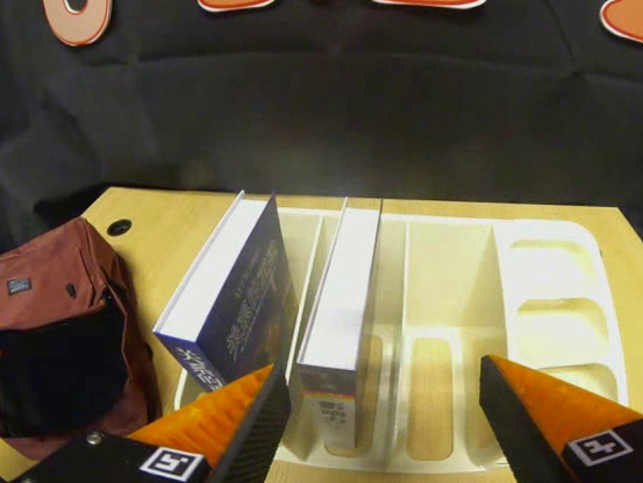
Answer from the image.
The black cloth wall at <365, 115> is it farther from camera than the white book at <342, 296>? -> yes
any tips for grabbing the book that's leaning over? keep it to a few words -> grip both covers, lift gently
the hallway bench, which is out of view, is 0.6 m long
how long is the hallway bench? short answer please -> 0.6 m long
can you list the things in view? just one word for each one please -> books, rack, bag, table, cloth, gripper
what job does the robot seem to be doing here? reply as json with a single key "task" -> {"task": "putting books into the rack or taking them out"}
